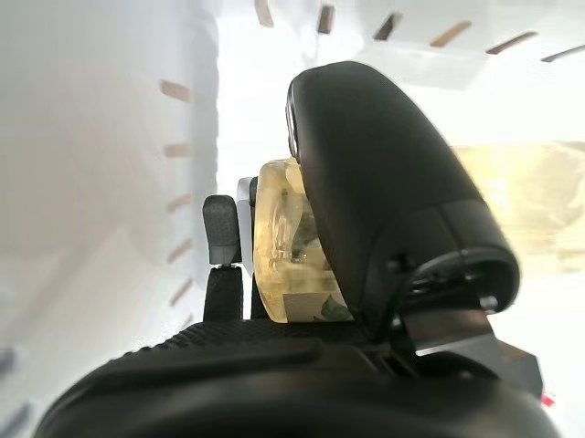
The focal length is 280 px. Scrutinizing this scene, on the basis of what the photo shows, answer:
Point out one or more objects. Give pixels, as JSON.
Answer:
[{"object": "bottle", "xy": [284, 239]}]

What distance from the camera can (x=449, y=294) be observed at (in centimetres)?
5.3

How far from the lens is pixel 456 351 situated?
49 millimetres
